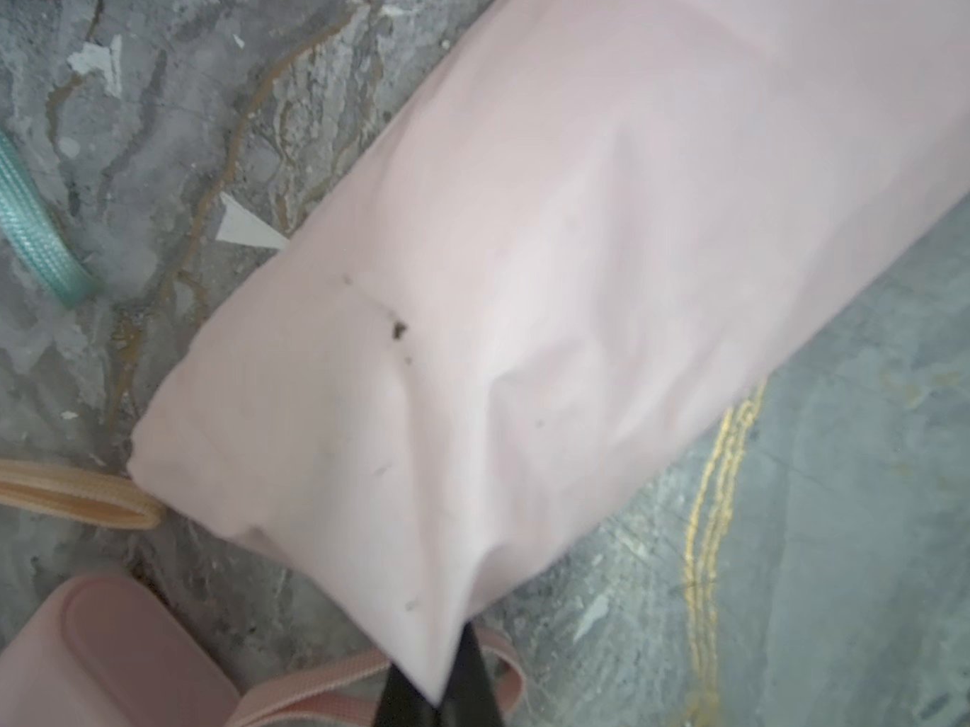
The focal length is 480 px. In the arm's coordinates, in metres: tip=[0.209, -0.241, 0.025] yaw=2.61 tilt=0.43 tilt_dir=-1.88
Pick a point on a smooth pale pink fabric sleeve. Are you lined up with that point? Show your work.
Smooth pale pink fabric sleeve: at (725, 99)
Spot straight below the gripper: (442, 579)
Offset right in the picture: about 0.045 m
Offset up in the picture: about 0.086 m
Picture right, in the arm's axes = (cos(yaw), sin(yaw)) = (cos(2.61), sin(2.61)) = (-0.862, 0.507)
Picture up, in the arm's axes = (-sin(yaw), cos(yaw)) = (-0.507, -0.862)
Move = offset right * picture right + offset up * picture up = 0.045 * (-0.862, 0.507) + 0.086 * (-0.507, -0.862) = (-0.082, -0.051) m
New position = tip + move = (0.209, -0.241) + (-0.082, -0.051) = (0.127, -0.292) m
Distance to move = sqrt((-0.082)^2 + (-0.051)^2) = 0.097 m
Lined up (within 0.02 m)? 0.097 >= 0.02, so no
